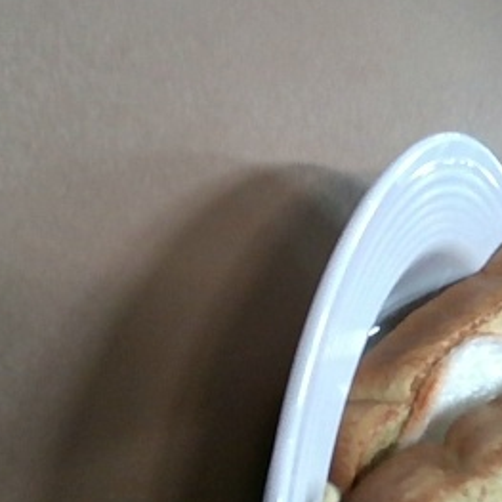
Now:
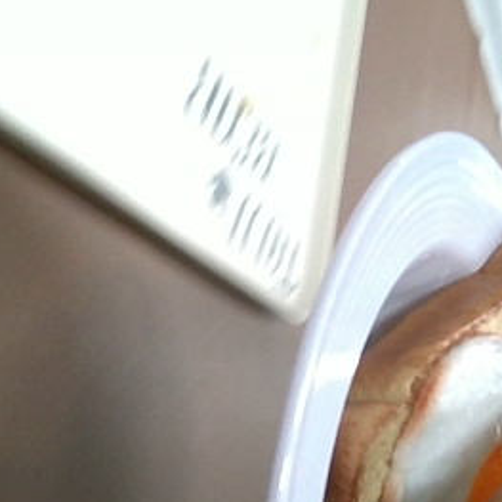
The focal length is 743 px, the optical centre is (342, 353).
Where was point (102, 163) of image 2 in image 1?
out of view
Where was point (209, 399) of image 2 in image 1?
[458, 41]
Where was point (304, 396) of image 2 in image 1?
moved
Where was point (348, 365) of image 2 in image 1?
moved
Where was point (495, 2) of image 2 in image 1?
out of view
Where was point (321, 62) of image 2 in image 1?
out of view
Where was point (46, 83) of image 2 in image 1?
out of view
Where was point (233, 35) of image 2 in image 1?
out of view
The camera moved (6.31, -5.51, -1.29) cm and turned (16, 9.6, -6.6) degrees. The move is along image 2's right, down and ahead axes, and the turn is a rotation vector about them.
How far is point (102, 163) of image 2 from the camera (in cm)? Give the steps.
Match in image 1: out of view, so can't triangulate
Depth ≈ 25.0 cm
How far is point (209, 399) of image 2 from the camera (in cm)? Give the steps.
Match in image 1: (458, 41)
Lens distortion: small
Corrected for the turn = (458, 41) rotated by (-16, -9.6, 6.6) degrees = (349, 274)
Parallax in x = 349 − 209 = 140 px
Pixels from centre = 349 − 342 = 7 px
Depth = (focal length × move right − pixels from centre × move ahead) ÷ parallax = (743 × 6.31 − 7 × (-1.29)) ÷ 140 = (4688.33 − (-9.03)) ÷ 140 = 4697.36 ÷ 140 = 33.6 cm
